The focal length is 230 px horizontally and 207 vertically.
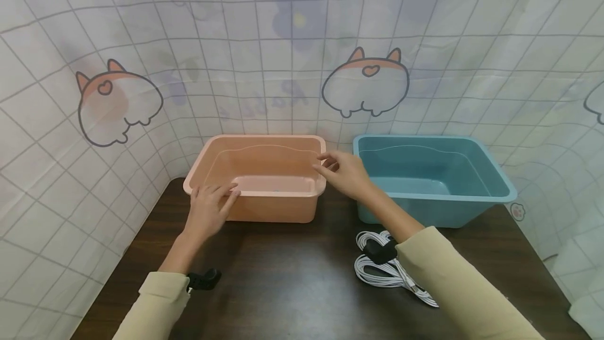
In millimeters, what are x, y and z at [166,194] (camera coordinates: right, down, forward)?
(-429, 84, 742)

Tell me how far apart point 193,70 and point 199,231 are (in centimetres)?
42.4

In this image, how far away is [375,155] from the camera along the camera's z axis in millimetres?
782

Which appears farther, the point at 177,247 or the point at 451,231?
the point at 451,231

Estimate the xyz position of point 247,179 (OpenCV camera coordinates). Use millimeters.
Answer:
(-181, 32, 772)

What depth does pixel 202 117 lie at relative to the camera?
65.9 centimetres

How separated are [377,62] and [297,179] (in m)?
0.417

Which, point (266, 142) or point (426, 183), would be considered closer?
point (266, 142)

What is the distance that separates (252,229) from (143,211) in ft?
1.047

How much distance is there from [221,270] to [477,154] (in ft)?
2.250

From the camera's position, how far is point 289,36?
49.2 cm

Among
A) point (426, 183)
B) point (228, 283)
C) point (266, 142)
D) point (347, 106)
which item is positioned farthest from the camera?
point (426, 183)

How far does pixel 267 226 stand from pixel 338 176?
32.2cm

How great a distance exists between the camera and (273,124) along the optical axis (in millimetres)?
658

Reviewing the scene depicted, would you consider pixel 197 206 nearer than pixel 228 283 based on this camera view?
Yes

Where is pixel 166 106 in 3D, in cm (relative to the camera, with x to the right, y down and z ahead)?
(-35.9, -18.6, 61.7)

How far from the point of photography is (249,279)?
20.94 inches

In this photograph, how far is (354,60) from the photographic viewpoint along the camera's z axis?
0.510 m

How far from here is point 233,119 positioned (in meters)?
0.659

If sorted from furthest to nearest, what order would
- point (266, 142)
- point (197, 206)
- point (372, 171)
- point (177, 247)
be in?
1. point (372, 171)
2. point (266, 142)
3. point (197, 206)
4. point (177, 247)

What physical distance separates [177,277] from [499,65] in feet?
2.485

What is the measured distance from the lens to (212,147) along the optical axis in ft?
2.061

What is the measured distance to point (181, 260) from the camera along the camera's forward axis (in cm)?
38.4
